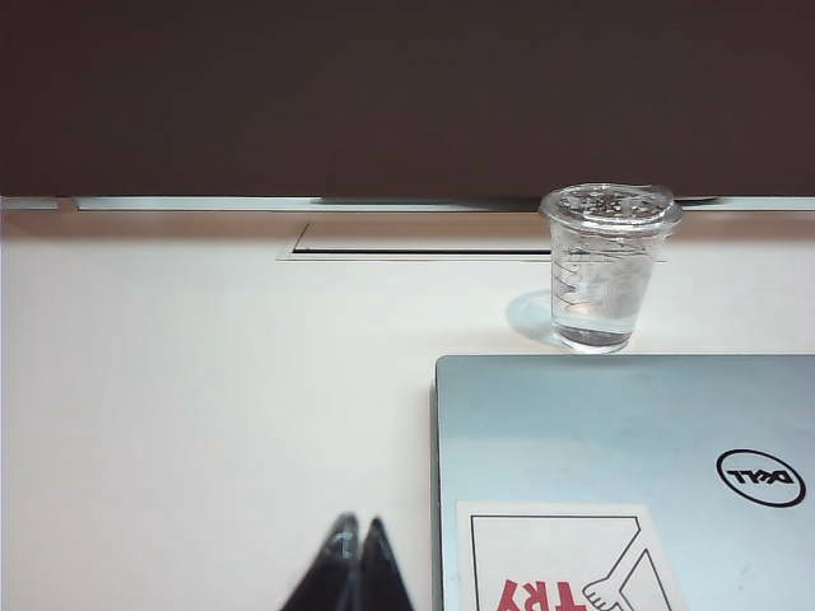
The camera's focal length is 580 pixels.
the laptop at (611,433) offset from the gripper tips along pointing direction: 0.189 m.
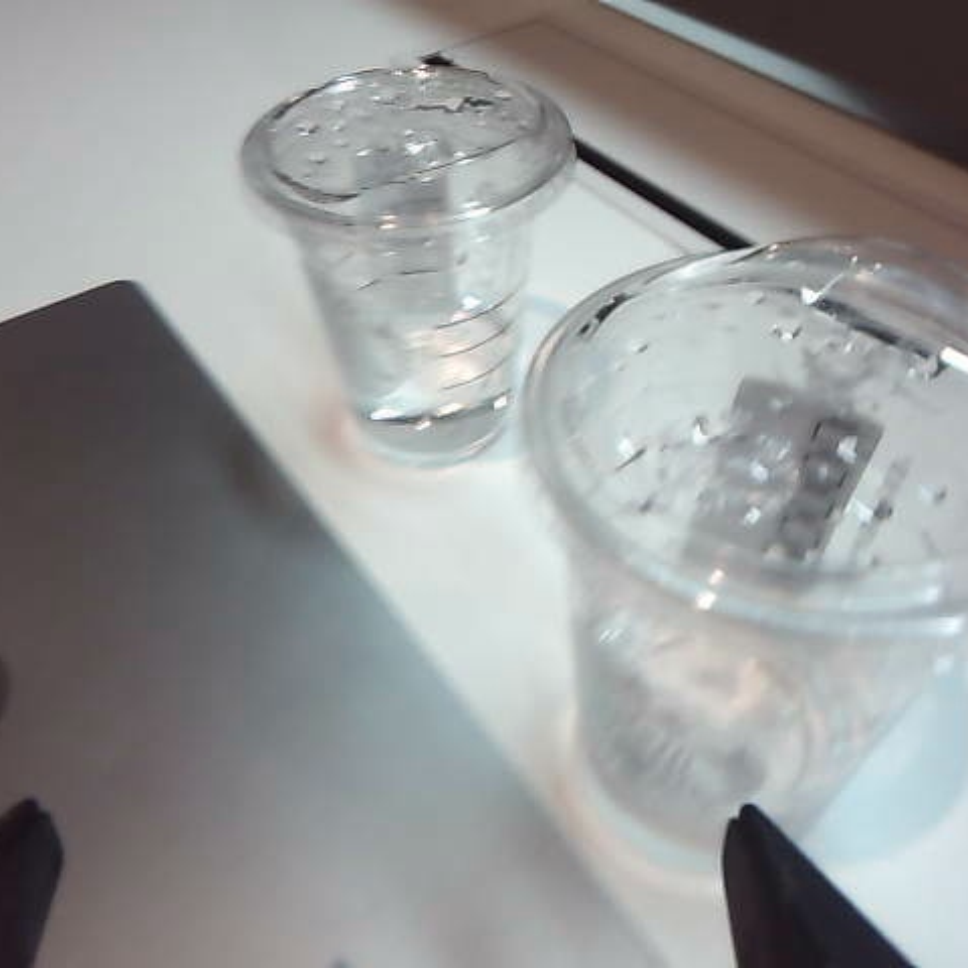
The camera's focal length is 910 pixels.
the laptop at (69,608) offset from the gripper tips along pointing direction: 0.141 m.
